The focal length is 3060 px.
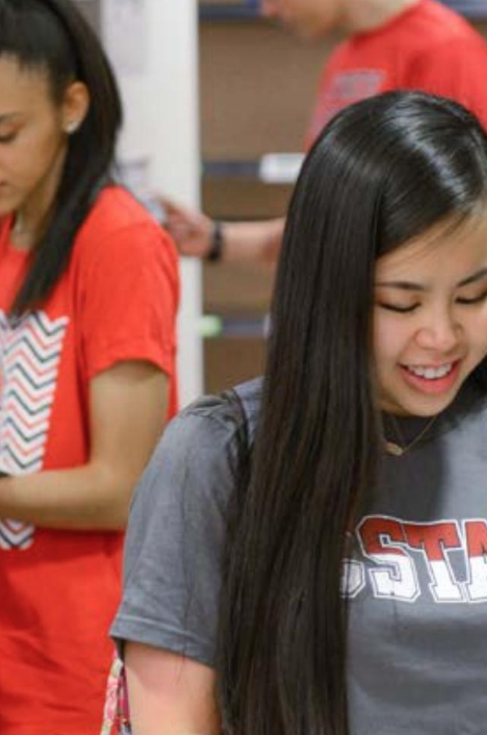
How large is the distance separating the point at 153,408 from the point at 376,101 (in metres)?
1.26

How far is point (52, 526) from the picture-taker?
3685 mm

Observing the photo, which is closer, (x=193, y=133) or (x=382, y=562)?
(x=382, y=562)

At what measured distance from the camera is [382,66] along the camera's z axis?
6.21 metres

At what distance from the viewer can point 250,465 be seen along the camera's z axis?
241cm

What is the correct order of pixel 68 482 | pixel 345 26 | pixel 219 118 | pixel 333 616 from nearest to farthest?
pixel 333 616 < pixel 68 482 < pixel 345 26 < pixel 219 118

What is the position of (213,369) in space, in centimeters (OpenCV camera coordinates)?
(-9, 0, 885)

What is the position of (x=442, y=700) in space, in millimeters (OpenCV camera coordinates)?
(153, 255, 2348)

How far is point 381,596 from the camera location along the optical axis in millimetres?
2350

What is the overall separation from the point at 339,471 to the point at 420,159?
250mm

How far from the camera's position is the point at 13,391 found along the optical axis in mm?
3729

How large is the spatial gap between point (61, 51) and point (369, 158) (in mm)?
1600

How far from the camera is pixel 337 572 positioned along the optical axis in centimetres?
234

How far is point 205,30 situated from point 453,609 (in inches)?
258

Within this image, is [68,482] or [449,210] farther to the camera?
[68,482]

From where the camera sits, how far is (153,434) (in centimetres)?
367

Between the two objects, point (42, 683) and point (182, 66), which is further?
point (182, 66)

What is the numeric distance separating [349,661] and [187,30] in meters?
5.21

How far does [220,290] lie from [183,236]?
2539mm

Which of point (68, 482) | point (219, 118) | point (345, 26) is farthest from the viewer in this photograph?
point (219, 118)

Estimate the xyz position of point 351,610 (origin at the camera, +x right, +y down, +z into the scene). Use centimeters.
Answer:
(8, 19, 235)

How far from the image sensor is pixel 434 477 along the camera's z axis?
2460 mm

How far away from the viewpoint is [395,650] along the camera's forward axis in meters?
2.34
